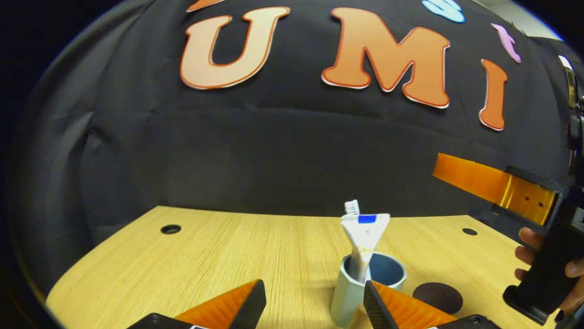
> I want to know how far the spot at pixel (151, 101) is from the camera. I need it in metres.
0.517 m
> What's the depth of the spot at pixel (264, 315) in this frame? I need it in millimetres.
212 mm
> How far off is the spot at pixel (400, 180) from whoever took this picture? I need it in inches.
21.0 in
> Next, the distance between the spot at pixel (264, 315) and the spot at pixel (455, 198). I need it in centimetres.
68.5 cm
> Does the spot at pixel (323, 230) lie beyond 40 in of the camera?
no
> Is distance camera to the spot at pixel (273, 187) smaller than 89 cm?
yes
